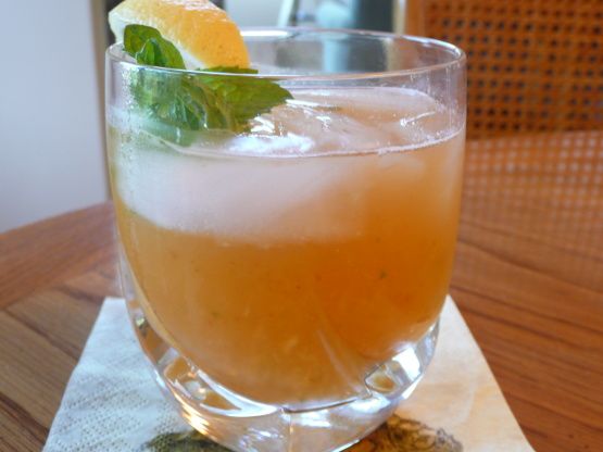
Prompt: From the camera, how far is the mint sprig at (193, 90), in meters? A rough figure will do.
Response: 0.24 meters.

